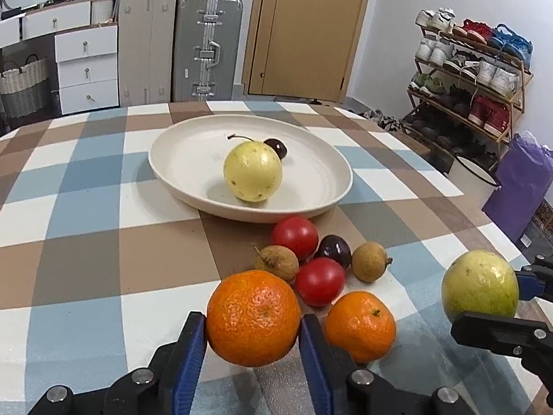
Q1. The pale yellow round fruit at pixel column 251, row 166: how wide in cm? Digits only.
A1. 4.7

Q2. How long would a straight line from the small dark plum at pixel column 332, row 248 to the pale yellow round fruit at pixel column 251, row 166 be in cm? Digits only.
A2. 8.7

